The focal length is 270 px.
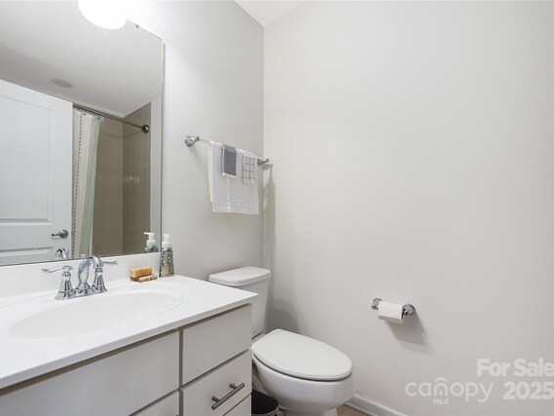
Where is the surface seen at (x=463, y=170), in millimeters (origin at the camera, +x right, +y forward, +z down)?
(848, 1274, -173)

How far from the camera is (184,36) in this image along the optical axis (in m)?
1.42

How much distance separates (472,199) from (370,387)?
1.11m

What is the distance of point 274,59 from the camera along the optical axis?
193 cm

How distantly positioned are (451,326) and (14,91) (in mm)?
1979

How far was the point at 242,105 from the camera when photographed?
1.78 meters

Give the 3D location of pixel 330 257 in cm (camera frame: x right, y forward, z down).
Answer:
(32, 164, 30)

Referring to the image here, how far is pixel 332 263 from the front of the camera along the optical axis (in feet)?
5.34

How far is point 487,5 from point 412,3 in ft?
1.07

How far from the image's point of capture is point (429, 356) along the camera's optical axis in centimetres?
134

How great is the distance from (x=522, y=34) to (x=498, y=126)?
371 mm

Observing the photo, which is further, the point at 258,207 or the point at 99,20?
the point at 258,207

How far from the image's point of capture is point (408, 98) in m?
1.41

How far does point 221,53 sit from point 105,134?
0.90m

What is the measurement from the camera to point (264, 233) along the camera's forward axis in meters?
1.94

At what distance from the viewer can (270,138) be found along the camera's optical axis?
194 cm

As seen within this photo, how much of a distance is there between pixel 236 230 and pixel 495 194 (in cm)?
131

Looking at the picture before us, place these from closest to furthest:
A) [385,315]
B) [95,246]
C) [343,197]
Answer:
[95,246]
[385,315]
[343,197]

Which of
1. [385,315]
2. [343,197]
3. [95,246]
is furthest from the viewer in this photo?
[343,197]

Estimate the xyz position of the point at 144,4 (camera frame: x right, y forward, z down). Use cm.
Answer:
(-62, 124, -95)

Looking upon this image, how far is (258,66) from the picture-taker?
194cm

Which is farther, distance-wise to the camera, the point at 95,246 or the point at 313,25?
the point at 313,25
